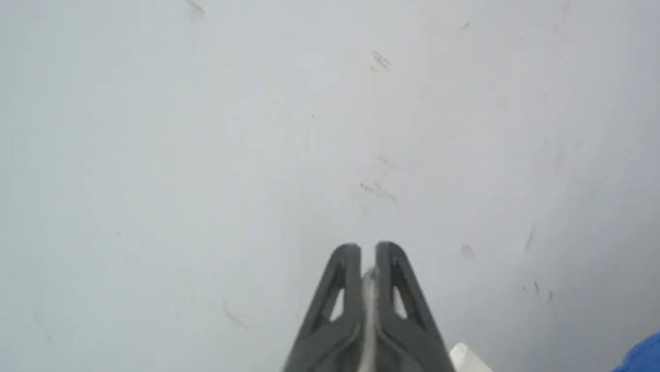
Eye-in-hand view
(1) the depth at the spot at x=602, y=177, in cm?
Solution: 38.9 cm
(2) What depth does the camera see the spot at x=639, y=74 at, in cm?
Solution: 37.4 cm
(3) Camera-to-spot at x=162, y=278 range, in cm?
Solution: 35.8 cm
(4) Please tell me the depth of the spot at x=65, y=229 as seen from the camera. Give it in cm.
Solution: 34.5 cm
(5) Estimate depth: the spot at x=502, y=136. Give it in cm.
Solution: 37.1 cm
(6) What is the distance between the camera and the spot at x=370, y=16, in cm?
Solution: 34.1 cm
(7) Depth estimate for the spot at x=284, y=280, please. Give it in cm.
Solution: 37.0 cm
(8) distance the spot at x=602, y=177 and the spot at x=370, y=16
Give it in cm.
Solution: 24.0 cm
